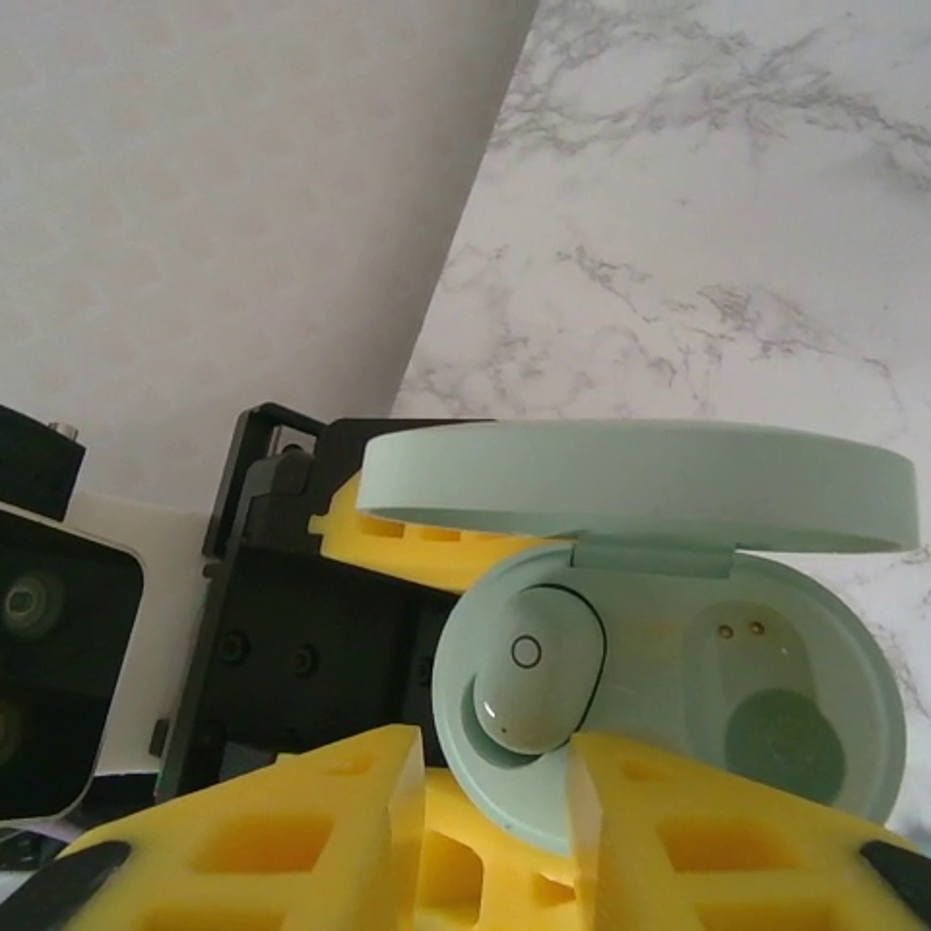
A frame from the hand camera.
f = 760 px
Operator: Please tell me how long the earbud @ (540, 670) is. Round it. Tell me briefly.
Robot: About 2 cm.
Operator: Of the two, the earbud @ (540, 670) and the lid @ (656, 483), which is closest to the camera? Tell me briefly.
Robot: the lid
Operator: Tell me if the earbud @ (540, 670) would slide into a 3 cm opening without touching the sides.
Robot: yes
